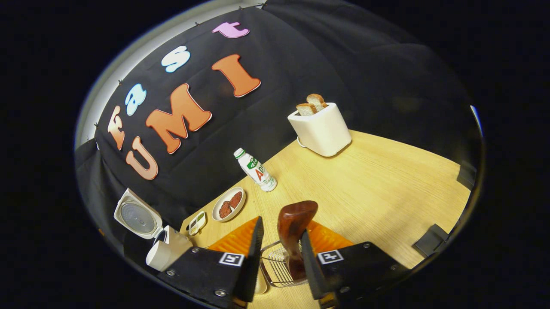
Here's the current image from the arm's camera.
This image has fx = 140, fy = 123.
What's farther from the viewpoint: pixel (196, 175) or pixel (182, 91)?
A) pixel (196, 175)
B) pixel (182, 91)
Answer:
A
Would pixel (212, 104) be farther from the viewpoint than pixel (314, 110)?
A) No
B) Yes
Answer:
B
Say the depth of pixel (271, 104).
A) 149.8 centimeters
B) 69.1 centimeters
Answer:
B
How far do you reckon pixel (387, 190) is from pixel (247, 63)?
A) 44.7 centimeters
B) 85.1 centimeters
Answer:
B
